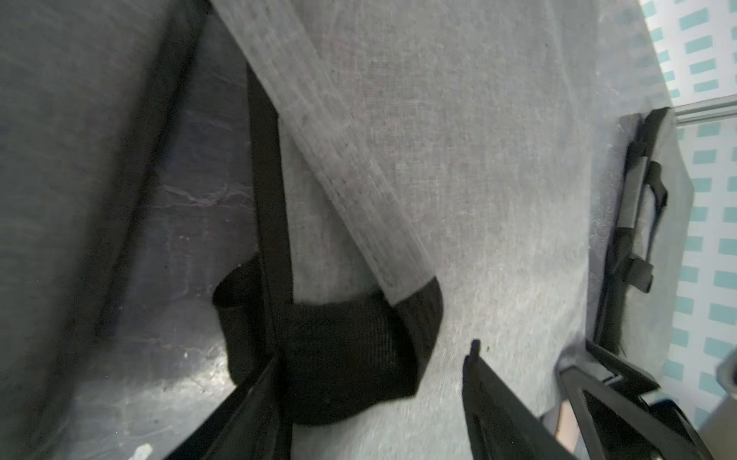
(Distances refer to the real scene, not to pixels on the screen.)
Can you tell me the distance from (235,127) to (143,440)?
0.127 m

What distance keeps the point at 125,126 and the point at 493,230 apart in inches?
5.95

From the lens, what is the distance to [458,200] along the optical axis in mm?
119

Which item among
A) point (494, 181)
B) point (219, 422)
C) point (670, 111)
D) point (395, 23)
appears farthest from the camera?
point (670, 111)

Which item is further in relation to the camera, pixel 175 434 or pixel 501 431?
pixel 175 434

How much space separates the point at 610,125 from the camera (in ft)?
1.161

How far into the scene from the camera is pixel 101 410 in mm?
97

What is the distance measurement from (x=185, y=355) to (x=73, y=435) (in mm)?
39

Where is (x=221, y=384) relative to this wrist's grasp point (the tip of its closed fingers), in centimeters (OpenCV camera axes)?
(-6.9, 1.8, 2.3)

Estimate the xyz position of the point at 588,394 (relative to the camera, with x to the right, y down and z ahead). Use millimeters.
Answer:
(179, 131, 211)

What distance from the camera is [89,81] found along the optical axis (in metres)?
0.068

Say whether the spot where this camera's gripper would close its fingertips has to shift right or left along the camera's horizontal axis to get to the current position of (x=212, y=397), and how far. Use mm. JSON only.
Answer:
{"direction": "left", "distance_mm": 72}

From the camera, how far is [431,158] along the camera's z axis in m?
0.109

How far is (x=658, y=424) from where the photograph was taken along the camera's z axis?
0.183 m

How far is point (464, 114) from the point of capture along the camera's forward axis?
0.119 metres

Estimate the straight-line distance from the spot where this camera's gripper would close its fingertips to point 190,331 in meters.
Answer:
0.079

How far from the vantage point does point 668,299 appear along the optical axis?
0.451 m

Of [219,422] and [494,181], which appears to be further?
[494,181]

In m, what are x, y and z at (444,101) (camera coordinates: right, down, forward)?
(0.032, -0.050, 0.112)

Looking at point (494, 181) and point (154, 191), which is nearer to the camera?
point (154, 191)

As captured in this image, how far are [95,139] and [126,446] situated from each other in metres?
0.111

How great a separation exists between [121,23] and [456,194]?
0.407ft

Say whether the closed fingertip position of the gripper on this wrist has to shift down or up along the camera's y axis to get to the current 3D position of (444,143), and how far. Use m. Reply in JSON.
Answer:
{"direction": "up", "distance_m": 0.084}

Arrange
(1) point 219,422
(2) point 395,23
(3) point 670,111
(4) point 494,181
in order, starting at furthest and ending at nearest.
1. (3) point 670,111
2. (4) point 494,181
3. (2) point 395,23
4. (1) point 219,422

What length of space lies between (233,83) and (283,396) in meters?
0.120

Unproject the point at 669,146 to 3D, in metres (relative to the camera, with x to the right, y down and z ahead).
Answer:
(0.489, -0.120, 0.420)

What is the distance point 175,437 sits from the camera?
110 mm
